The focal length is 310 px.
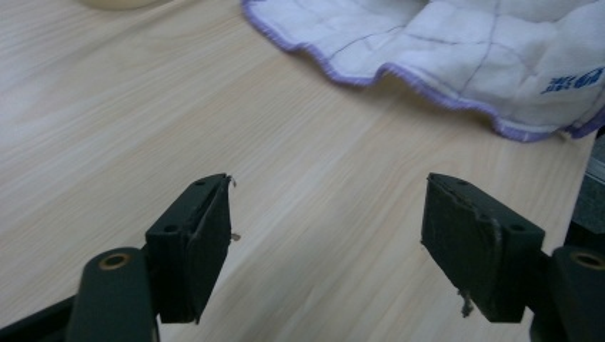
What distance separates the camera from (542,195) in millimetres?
166

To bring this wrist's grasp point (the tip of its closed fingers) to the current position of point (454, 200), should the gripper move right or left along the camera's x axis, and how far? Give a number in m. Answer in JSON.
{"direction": "right", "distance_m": 0.028}

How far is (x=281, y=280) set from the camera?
0.126 m

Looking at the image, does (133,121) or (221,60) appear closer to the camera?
(133,121)

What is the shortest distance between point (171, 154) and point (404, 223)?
118mm

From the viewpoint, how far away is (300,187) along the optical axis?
15.2 centimetres

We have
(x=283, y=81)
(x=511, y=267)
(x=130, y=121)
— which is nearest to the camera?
(x=511, y=267)

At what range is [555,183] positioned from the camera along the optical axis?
172 mm

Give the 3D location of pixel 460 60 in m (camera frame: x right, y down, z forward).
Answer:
(0.088, -0.062, 0.172)

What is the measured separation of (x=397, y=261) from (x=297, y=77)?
12.3 centimetres

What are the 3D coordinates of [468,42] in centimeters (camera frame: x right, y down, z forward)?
(9.6, -7.5, 17.7)

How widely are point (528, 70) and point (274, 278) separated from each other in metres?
0.176

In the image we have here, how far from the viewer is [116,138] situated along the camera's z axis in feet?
0.507

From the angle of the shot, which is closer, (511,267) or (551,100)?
(511,267)

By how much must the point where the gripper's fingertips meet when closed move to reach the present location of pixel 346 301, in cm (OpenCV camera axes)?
(0.8, 4.5, 1.1)

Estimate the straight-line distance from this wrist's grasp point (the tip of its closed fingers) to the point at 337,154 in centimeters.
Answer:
5.5

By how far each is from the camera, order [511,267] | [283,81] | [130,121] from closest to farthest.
[511,267]
[130,121]
[283,81]

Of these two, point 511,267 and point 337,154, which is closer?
point 511,267

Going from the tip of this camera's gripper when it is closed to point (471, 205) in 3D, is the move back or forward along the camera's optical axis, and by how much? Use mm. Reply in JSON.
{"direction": "back", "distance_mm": 44}

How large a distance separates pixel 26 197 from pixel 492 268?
0.173 m

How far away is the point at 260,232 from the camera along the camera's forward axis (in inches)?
5.37

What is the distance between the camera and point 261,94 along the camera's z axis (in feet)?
0.601

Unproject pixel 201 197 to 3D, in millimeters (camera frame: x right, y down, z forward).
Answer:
(-28, 7, 85)

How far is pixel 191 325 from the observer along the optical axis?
4.48 inches

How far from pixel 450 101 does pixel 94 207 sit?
18.7cm

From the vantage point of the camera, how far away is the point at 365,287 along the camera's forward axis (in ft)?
0.422
